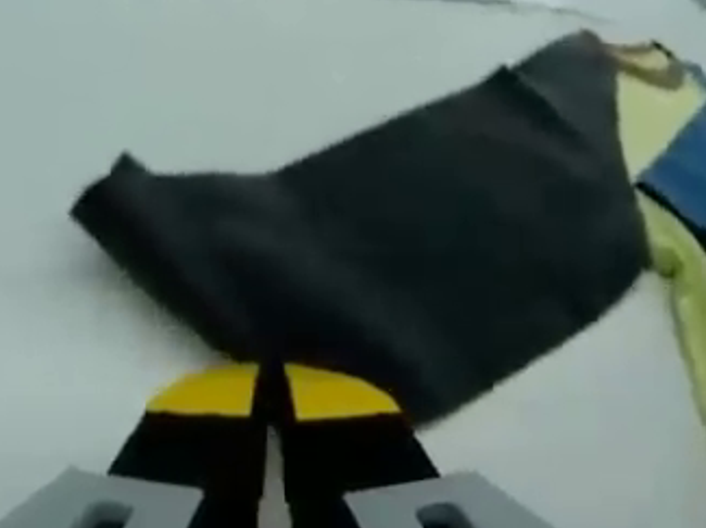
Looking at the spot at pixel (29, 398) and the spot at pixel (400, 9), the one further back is the spot at pixel (400, 9).
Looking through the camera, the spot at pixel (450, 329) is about 15.4 centimeters away.
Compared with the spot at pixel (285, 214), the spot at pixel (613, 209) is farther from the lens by 4.3 centimeters.
